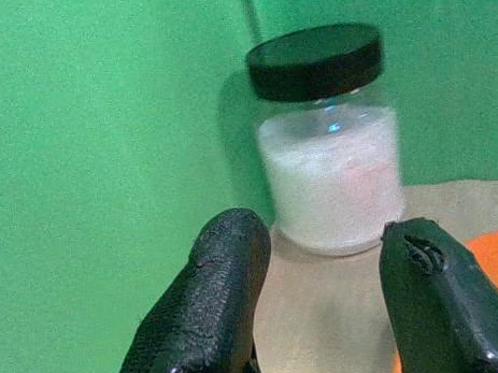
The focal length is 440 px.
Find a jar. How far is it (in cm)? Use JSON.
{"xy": [325, 122], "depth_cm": 31.0}
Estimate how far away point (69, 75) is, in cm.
22.0
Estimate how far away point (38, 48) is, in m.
0.205
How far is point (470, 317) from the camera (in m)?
0.063
